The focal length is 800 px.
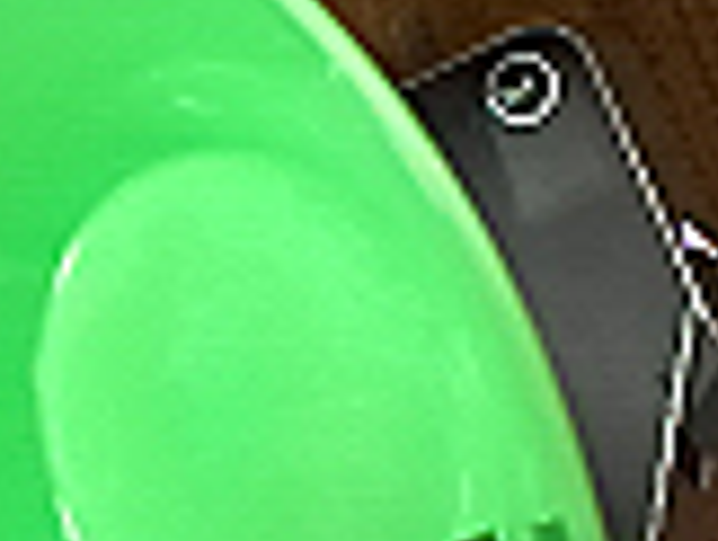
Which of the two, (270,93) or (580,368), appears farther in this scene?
(580,368)

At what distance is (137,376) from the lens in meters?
0.178

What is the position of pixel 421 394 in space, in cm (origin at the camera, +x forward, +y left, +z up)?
(15.6, -1.2, -2.4)

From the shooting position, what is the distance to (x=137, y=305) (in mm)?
178

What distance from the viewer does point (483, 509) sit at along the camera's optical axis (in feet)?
0.494

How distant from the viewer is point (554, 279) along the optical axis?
561 millimetres

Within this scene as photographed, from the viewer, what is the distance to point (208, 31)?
151 millimetres

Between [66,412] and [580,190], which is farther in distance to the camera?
[580,190]

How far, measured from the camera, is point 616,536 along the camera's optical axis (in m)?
0.533

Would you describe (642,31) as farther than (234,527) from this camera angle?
Yes

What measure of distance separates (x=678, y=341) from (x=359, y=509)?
40.7 centimetres

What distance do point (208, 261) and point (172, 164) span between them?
0.023m

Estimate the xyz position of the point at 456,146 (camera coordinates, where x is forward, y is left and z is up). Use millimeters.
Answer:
(610, -75, 96)

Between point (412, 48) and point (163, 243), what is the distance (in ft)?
2.643

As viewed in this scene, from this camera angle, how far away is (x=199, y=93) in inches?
6.55

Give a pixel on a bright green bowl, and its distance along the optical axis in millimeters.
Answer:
(57,297), 187 millimeters

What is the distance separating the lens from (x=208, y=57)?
15.9 centimetres

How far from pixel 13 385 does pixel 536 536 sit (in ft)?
0.403
